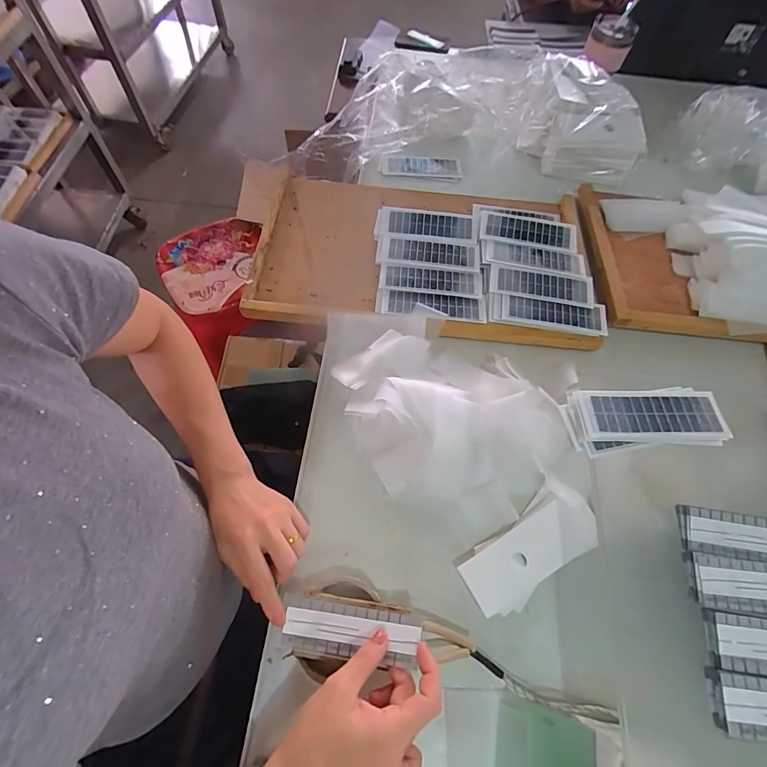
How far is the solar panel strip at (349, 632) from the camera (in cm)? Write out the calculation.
Opposite edges: (284, 622), (421, 641)
Actual size ≈ 12.4 cm
Size in the image = √((421 − 284)² + (641 − 622)²) = 138 px
Focal length ≈ 390 px
Distance = focal length × actual size ÷ size in the image = 390 × 12.4 ÷ 138 = 35.0 cm
